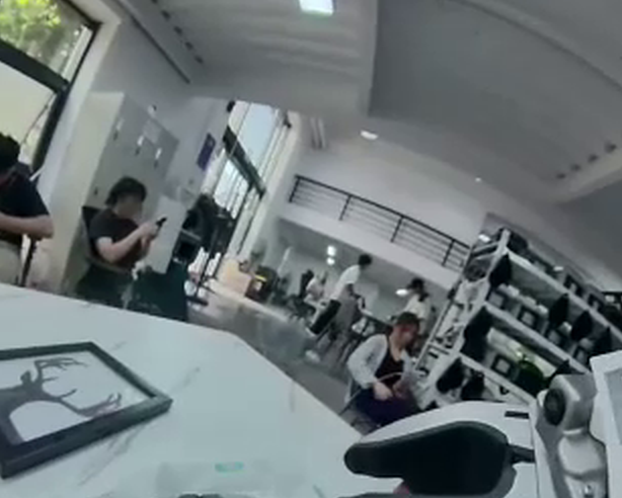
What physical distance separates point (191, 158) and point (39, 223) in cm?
300.7

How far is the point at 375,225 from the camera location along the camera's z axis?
6463 millimetres

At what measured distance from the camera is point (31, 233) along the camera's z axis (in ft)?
3.66

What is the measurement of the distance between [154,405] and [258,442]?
138mm

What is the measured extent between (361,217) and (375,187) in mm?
701

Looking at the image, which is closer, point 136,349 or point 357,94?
point 136,349

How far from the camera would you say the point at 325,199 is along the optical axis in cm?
649.2

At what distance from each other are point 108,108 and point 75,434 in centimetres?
261.7

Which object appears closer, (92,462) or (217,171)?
(92,462)

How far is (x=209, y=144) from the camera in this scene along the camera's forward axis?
4294mm

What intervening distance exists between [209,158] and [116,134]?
7.809ft

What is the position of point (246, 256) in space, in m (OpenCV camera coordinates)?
(-1.167, 0.106, 5.726)

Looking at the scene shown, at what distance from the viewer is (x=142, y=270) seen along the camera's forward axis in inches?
73.97

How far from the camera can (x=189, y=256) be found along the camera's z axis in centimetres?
412.1

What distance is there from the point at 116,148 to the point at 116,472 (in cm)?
255.1

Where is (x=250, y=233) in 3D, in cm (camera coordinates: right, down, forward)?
(-109.4, -30.3, 580.1)

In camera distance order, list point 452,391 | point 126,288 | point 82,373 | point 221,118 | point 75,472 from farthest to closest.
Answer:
point 221,118, point 452,391, point 126,288, point 82,373, point 75,472

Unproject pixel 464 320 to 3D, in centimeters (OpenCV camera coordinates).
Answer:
(119.0, 47.8, 238.1)

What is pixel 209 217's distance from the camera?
4.39 metres

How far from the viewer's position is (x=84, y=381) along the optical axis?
0.768 ft

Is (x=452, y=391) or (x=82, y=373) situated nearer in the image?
(x=82, y=373)

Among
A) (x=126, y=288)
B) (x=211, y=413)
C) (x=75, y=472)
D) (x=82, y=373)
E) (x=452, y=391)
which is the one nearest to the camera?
(x=75, y=472)

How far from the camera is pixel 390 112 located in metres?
3.14
